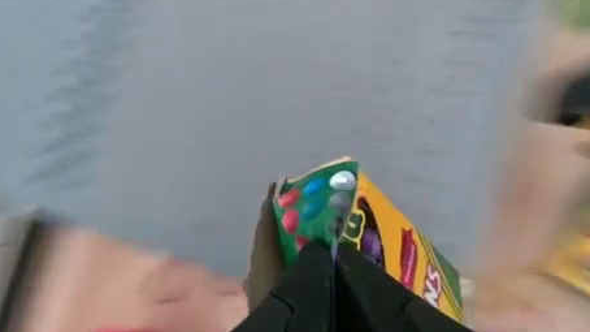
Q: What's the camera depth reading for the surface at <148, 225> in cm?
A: Roughly 38.6cm
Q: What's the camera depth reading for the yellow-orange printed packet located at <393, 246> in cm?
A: Roughly 12.1cm
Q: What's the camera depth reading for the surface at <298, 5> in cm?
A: Roughly 39.9cm
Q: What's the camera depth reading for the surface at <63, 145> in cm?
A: Roughly 40.9cm
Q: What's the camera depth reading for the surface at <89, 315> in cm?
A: Roughly 38.0cm
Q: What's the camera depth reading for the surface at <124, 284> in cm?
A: Roughly 38.0cm
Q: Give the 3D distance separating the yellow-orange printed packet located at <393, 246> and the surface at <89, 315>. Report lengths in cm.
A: Roughly 35.9cm
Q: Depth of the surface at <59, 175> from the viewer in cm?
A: Roughly 40.5cm
